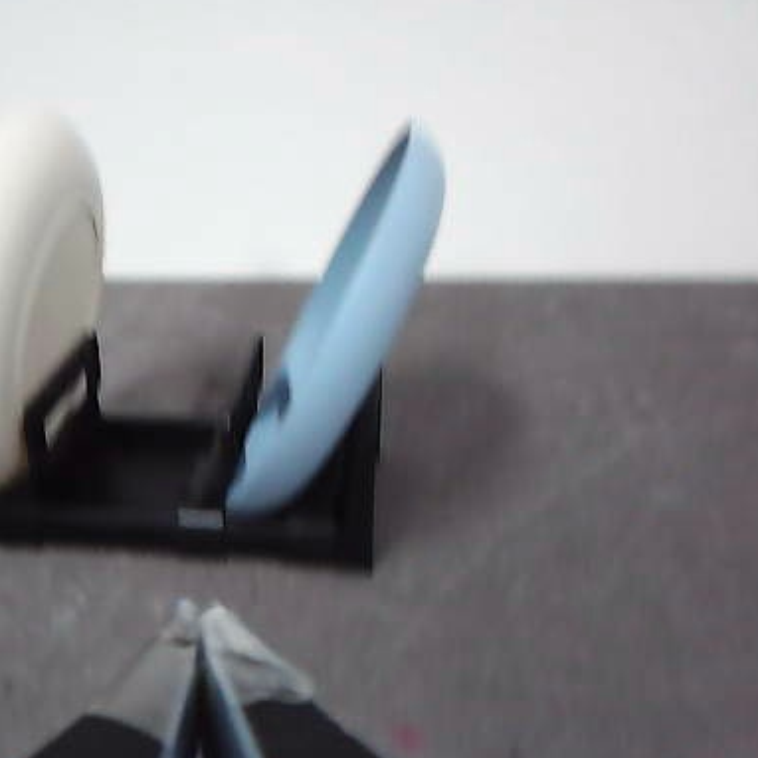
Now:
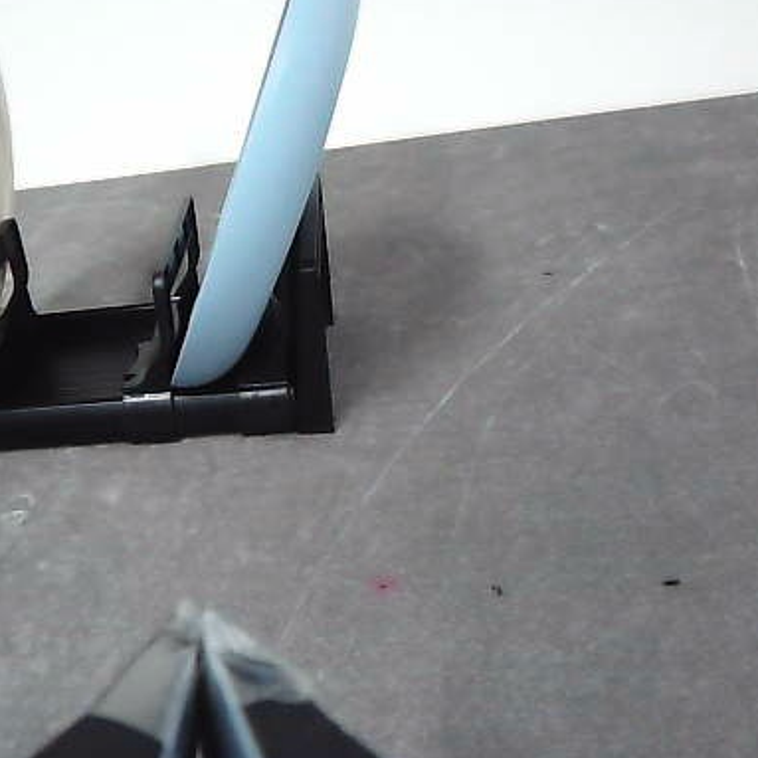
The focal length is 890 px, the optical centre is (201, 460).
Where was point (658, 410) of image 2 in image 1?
[679, 596]
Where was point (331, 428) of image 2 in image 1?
[369, 569]
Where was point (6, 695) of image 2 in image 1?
out of view
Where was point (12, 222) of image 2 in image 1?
[93, 335]
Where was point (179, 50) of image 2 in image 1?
[258, 175]
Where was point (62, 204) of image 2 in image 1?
[131, 302]
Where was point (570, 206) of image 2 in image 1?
[613, 373]
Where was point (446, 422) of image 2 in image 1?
[478, 579]
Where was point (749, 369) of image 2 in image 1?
out of view
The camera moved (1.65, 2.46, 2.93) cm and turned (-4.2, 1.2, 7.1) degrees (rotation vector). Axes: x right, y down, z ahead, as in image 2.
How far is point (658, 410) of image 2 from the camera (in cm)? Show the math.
Same point in image 1: (679, 596)
Lens distortion: small
Corrected for the turn = (679, 596) rotated by (4.2, -1.2, -7.1) degrees = (661, 471)
Disparity in y = 471 - 410 = 61 px
Pixels from centre = 471 - 460 = 11 px
Depth = (focal length × move down - pixels from centre × move ahead) / disparity = (890 × 2.46 - 11 × 2.93) / 61 = (2189.4 - 32.23) / 61 = 2157.17 / 61 = 35.4 cm
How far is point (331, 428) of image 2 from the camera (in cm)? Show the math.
Same point in image 1: (369, 569)
Lens distortion: small
Corrected for the turn = (369, 569) rotated by (4.2, -1.2, -7.1) degrees = (357, 483)
Disparity in y = 483 - 428 = 55 px
Pixels from centre = 483 - 460 = 23 px
Depth = (focal length × move down - pixels from centre × move ahead) / disparity = (890 × 2.46 - 23 × 2.93) / 55 = (2189.4 - 67.39) / 55 = 2122.01 / 55 = 38.6 cm
